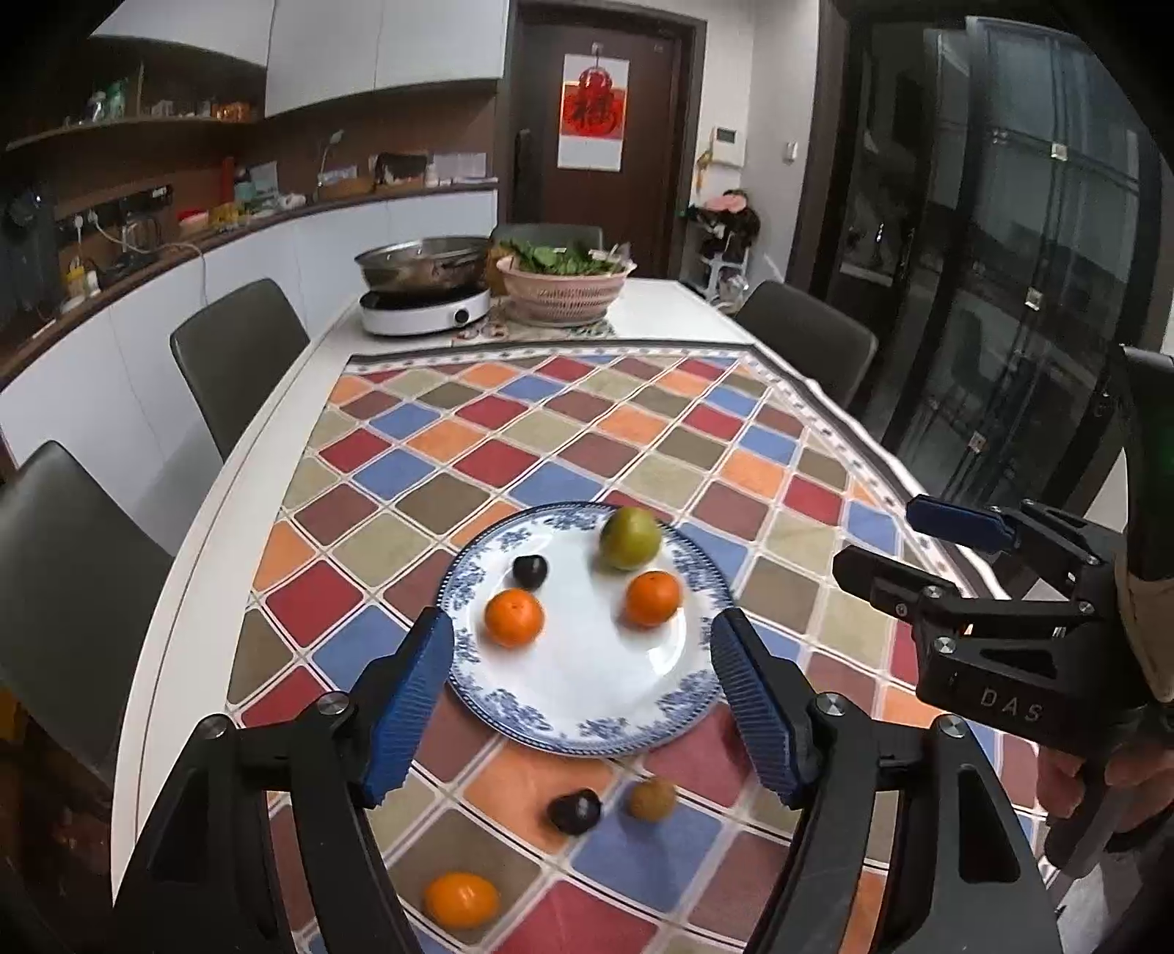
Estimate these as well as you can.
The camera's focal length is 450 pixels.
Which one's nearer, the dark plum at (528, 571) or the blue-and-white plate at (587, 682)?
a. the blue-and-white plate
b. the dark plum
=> a
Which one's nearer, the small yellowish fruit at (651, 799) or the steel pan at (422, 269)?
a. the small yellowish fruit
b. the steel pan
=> a
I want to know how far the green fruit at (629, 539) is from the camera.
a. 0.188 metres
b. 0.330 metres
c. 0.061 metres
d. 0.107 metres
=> b
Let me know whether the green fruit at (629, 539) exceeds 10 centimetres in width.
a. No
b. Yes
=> a
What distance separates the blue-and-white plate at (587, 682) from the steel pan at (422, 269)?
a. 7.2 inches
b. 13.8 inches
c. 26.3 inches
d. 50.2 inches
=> c
